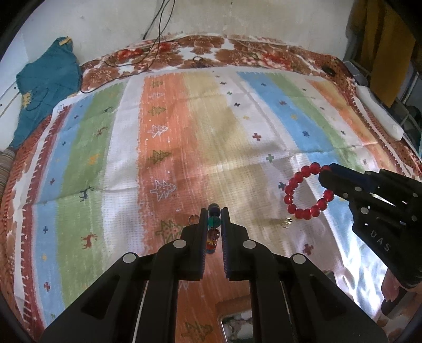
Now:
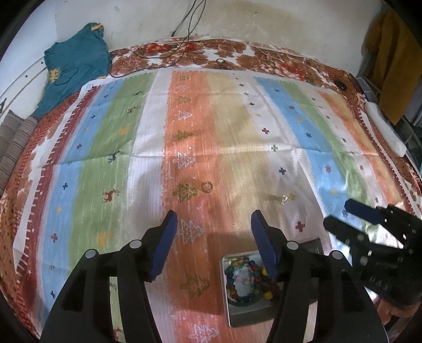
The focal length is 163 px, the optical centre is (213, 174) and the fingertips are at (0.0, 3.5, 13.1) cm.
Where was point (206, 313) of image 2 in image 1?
out of view
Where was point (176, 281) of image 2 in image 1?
[176, 331]
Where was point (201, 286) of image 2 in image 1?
[203, 332]
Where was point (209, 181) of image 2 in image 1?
[196, 213]
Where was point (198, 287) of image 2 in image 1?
[200, 333]
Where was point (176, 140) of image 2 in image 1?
[151, 164]
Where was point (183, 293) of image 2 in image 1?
[185, 340]
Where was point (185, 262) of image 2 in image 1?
[182, 312]
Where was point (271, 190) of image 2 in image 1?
[271, 213]
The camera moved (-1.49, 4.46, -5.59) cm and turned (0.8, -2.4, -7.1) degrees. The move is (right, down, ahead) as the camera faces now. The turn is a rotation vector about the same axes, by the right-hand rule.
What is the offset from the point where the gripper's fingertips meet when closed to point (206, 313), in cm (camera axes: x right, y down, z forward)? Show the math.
Same point in image 1: out of view, so can't triangulate
Depth by eye ≈ 16.2 cm
Right of the camera ≈ -1.0 cm
Down from the camera ≈ 19.1 cm
From the fingertips = (right, down, depth) - fingertips = (-1.0, 19.1, 16.2) - (0.0, 3.5, 13.1) = (-1.0, 15.6, 3.1) cm
Would the fingertips close on that exact spot? no
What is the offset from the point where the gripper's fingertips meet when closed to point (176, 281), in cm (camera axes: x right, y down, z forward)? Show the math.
Same point in image 1: (176, 331)
Lens distortion: too large to triangulate
Depth by eye ≈ 18.2 cm
Right of the camera ≈ -5.1 cm
Down from the camera ≈ 14.7 cm
From the fingertips = (right, down, depth) - fingertips = (-5.1, 14.7, 18.2) - (0.0, 3.5, 13.1) = (-5.1, 11.2, 5.1) cm
Would the fingertips close on that exact spot? no
